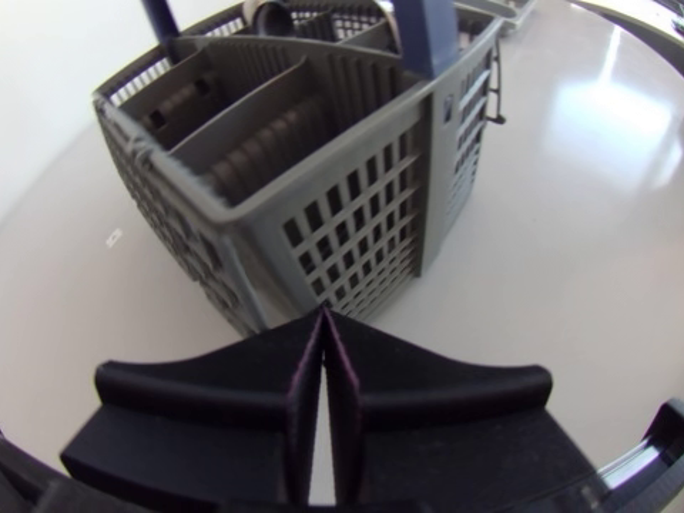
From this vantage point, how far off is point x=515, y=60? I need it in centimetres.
approximately 29.8 centimetres
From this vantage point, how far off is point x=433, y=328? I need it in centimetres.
approximately 16.0 centimetres
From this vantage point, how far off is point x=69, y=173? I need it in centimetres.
approximately 34.5 centimetres
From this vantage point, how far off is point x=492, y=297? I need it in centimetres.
approximately 16.3 centimetres
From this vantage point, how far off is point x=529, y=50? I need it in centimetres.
approximately 31.1 centimetres
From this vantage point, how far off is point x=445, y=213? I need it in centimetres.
approximately 16.2 centimetres
